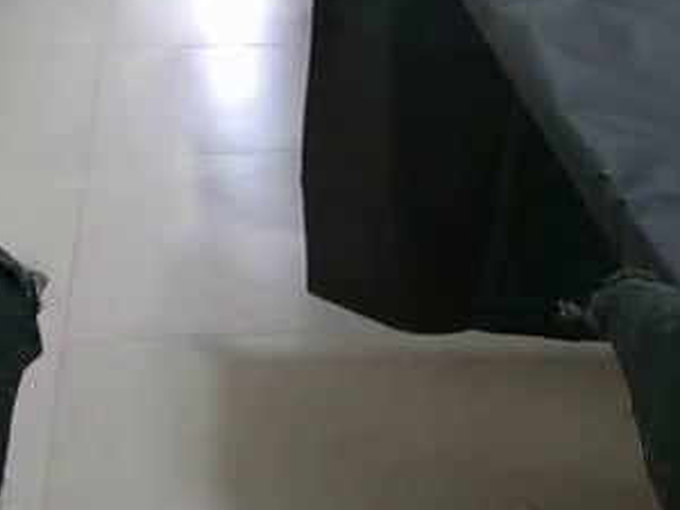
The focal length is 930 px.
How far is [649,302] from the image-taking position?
0.335ft

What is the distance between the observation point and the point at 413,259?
36.93 inches

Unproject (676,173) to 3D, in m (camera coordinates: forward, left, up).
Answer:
(0.354, -0.124, 0.031)

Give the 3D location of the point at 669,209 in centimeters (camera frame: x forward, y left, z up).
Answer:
(33.2, -11.4, 1.6)

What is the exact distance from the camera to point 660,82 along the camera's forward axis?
422 millimetres

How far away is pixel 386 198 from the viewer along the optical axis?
90.1cm

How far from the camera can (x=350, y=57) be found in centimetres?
85.7

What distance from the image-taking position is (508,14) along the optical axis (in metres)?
0.492

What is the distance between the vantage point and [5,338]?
91mm

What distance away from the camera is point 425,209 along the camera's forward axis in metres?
0.902

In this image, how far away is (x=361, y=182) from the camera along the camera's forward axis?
3.004ft
